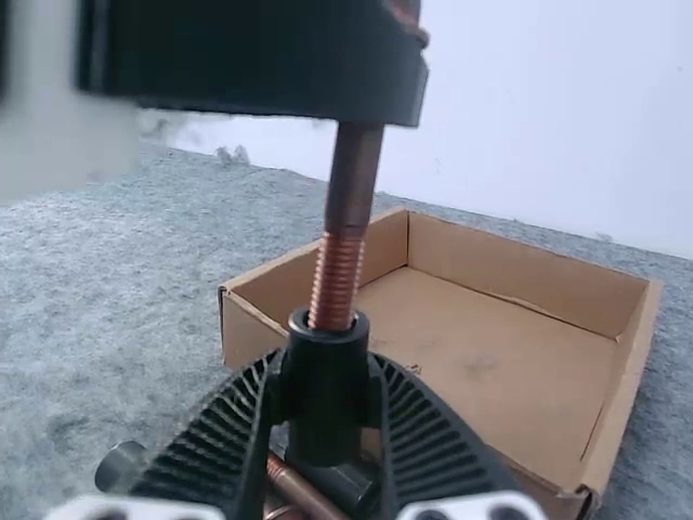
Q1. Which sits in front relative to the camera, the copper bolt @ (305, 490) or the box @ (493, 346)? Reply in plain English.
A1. The copper bolt is nearer the lens.

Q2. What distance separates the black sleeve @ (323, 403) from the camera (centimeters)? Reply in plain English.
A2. Roughly 11.1 cm.

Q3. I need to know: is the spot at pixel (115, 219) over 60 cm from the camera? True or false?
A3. False.

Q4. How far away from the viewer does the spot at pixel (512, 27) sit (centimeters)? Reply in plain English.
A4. 36.4 cm.

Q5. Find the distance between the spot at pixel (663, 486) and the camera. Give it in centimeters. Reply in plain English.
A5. Roughly 18.6 cm.

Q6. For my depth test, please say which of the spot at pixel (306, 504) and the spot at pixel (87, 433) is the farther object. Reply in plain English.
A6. The spot at pixel (87, 433) is further.

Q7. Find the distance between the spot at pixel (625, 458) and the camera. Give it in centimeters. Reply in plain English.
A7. 19.7 cm, roughly.

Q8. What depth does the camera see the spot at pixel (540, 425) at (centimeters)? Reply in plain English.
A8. About 20.8 cm from the camera.

